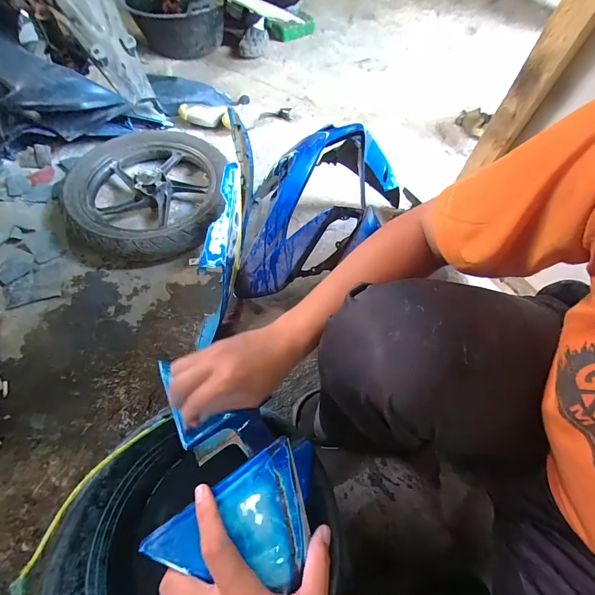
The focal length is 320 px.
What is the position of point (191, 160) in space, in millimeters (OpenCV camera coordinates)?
(-348, -460, 1066)

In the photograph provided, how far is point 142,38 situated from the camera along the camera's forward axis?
1494 millimetres

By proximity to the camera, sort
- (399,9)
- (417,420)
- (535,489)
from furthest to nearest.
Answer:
(399,9) > (535,489) > (417,420)

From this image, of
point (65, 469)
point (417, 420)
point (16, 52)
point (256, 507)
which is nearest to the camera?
point (417, 420)

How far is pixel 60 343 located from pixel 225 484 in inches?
27.55

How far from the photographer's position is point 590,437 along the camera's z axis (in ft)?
0.765

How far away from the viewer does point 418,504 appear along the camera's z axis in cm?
60.5

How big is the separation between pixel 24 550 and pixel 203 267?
1.936 feet

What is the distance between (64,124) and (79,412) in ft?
3.020

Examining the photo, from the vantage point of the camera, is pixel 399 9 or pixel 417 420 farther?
pixel 399 9

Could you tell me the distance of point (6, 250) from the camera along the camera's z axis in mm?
904

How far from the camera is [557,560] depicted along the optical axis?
313mm

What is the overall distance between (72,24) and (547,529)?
5.327 ft

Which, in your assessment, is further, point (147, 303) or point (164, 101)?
point (164, 101)

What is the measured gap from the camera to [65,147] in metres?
1.084

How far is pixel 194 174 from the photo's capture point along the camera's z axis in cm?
107.3

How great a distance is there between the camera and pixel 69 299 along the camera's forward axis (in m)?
0.841

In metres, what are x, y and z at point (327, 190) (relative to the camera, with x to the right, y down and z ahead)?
(0.099, -0.346, 1.009)

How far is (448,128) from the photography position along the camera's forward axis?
3.716ft

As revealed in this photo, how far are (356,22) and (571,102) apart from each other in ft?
5.079

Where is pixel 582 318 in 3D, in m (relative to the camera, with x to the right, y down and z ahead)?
(0.220, 0.016, 0.238)

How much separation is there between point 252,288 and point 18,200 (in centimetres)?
81.6

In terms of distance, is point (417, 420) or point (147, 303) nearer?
point (417, 420)
